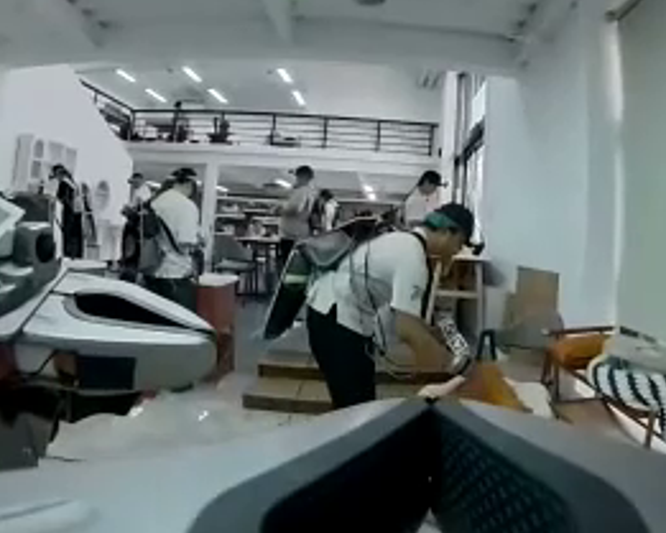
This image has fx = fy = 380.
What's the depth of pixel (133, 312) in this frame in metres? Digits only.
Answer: 0.24
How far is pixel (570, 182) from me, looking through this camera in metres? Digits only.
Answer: 1.94
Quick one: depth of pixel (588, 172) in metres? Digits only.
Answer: 1.73
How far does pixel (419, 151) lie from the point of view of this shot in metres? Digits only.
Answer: 4.31
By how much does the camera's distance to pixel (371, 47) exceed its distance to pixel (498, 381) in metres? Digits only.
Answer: 1.13
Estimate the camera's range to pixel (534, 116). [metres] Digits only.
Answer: 2.47
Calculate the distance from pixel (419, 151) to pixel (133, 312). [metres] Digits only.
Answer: 4.44
